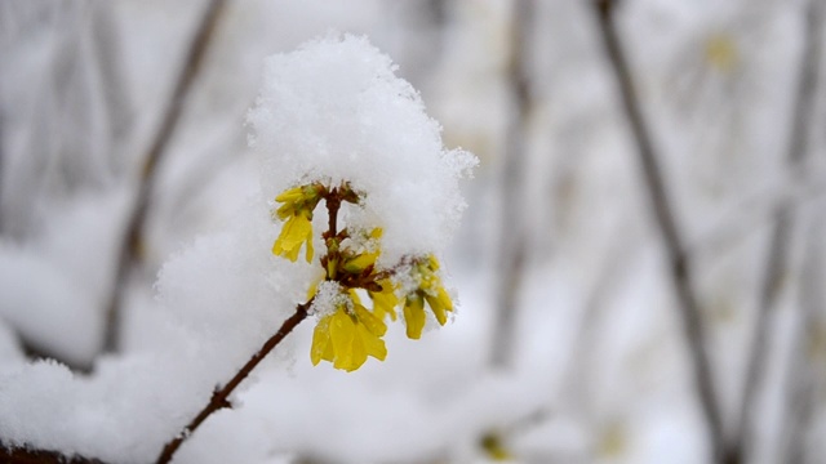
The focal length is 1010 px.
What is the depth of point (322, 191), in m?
0.285
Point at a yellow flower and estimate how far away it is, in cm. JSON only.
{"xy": [427, 295], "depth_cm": 28.0}
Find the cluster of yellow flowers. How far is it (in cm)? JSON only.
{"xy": [355, 275], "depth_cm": 28.3}
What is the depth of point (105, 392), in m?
0.339
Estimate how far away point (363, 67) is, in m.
0.306
